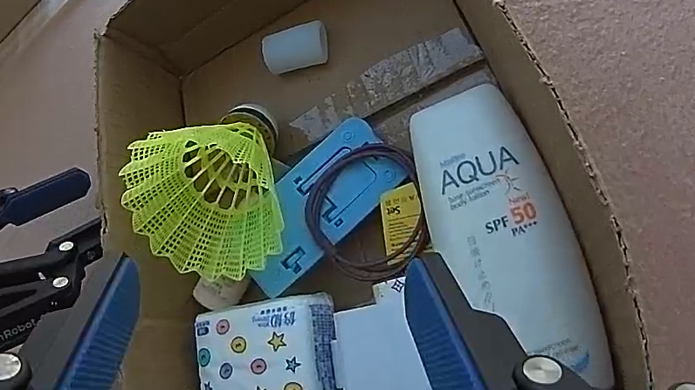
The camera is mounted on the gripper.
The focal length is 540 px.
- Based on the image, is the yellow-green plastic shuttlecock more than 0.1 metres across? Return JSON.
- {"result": false}
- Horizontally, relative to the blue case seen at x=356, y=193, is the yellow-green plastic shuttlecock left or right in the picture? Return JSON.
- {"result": "left"}
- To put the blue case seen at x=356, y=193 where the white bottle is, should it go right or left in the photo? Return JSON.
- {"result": "right"}
